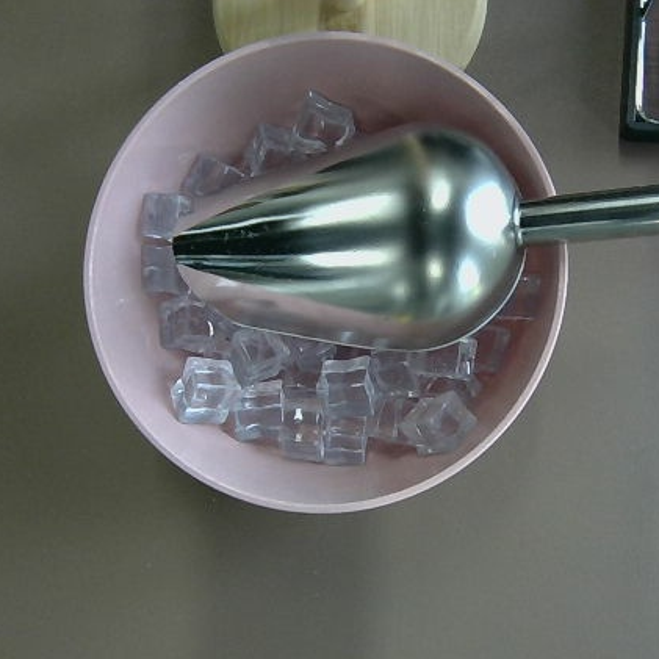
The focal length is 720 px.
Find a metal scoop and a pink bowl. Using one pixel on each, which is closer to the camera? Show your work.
Metal scoop: at (387, 244), depth ≈ 28.4 cm
Pink bowl: at (393, 85), depth ≈ 32.1 cm
Compare the depths: 28.4 < 32.1
Closer: metal scoop
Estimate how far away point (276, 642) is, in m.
0.386
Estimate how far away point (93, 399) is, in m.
0.398
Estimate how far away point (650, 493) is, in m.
0.383
